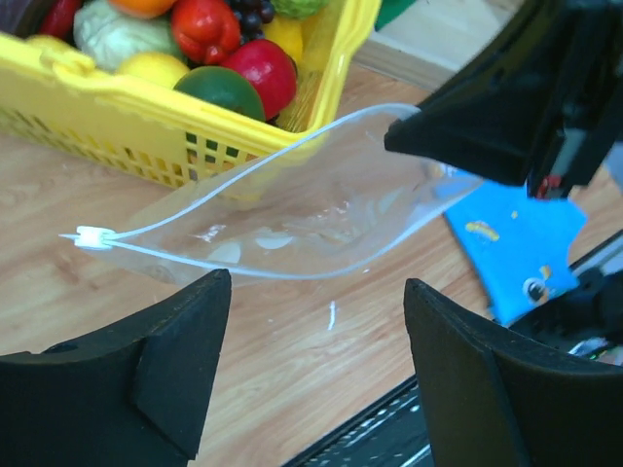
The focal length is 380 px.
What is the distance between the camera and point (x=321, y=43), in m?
0.354
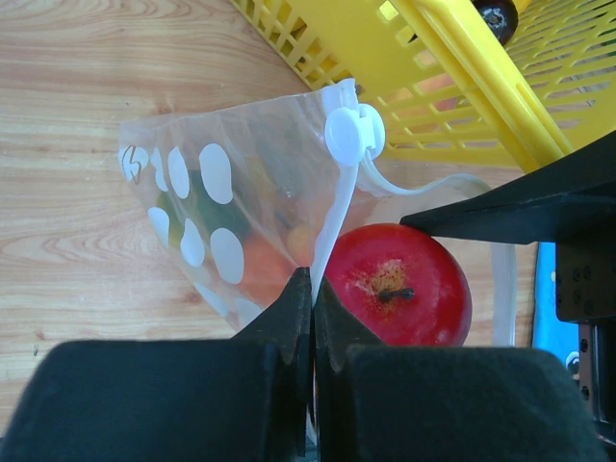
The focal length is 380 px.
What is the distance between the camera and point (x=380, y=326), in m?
0.155
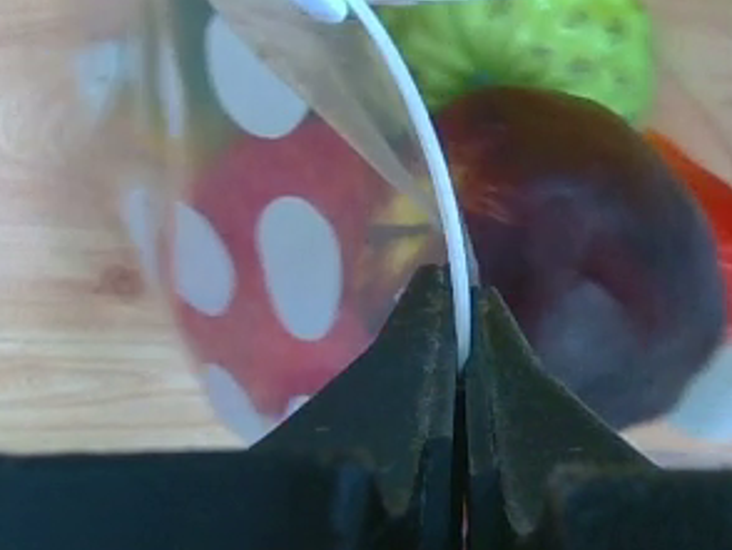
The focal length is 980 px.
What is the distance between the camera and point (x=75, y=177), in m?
0.336
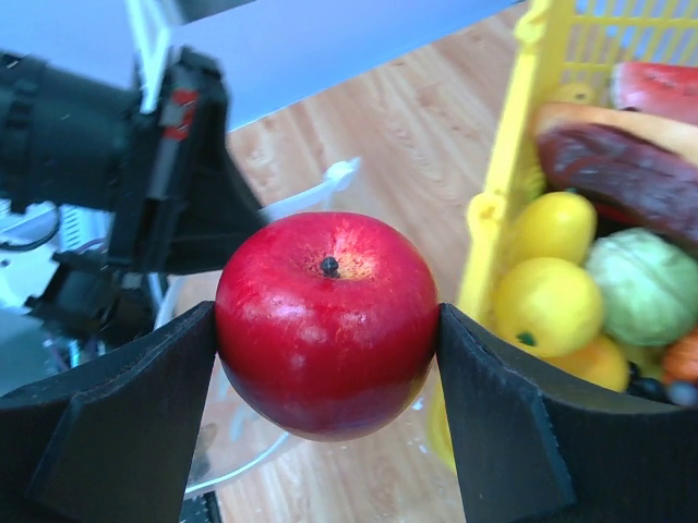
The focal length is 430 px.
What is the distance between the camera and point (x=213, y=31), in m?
0.583
